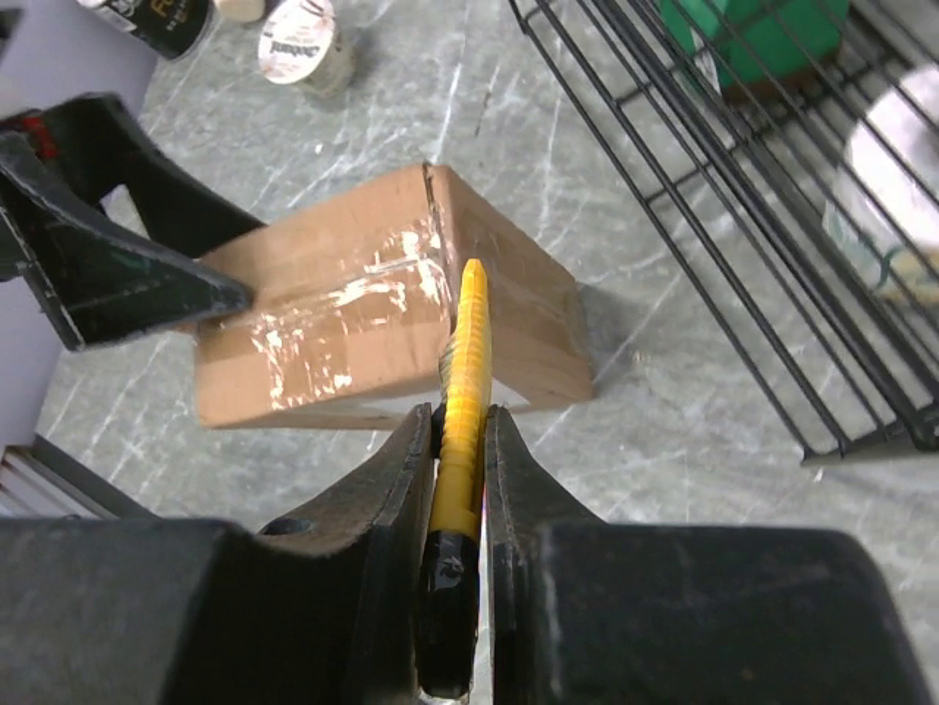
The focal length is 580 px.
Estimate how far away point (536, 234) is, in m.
0.484
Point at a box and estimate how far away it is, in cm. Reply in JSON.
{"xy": [771, 43], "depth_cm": 34.0}
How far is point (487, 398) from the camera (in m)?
0.144
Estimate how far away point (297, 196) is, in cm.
60.6
